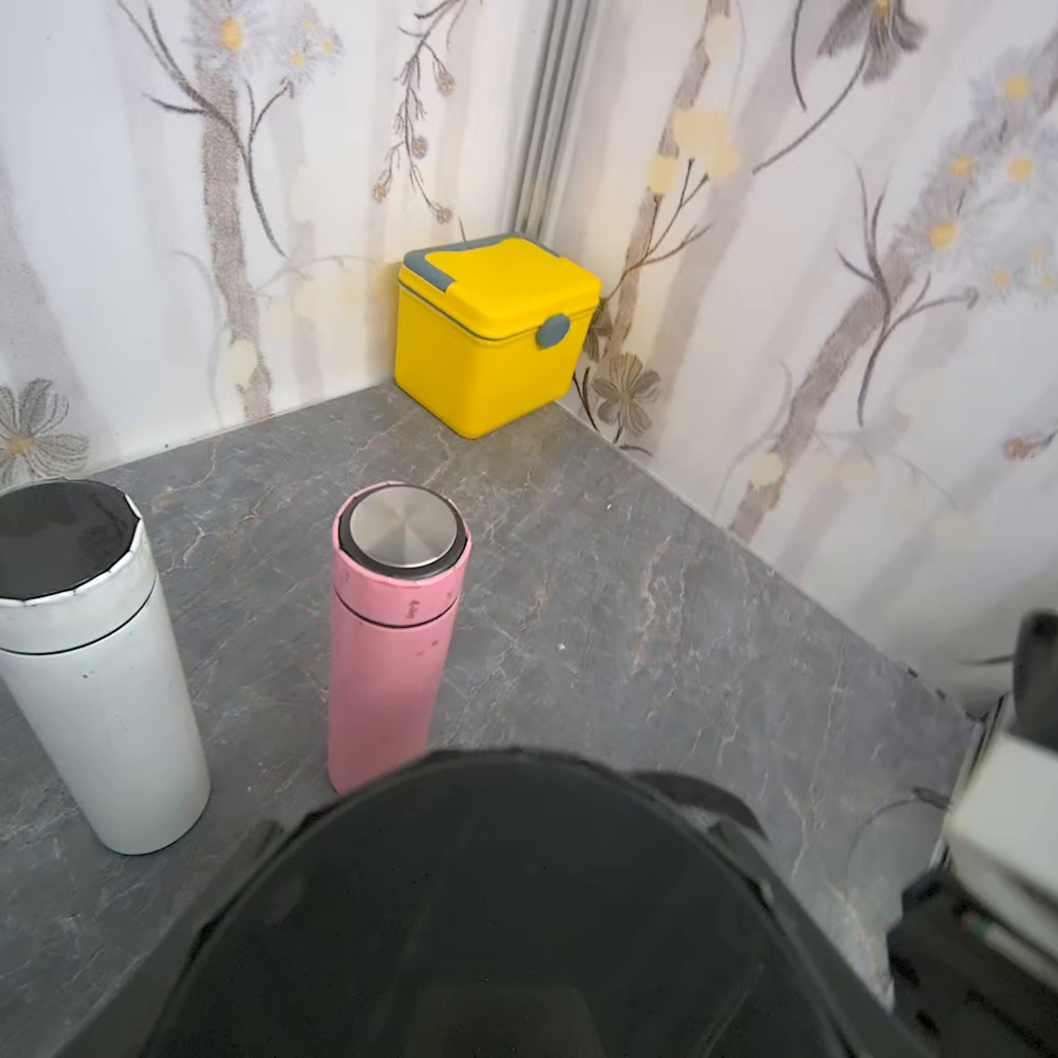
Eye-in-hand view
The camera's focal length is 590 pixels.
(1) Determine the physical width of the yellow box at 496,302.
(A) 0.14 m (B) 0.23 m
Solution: B
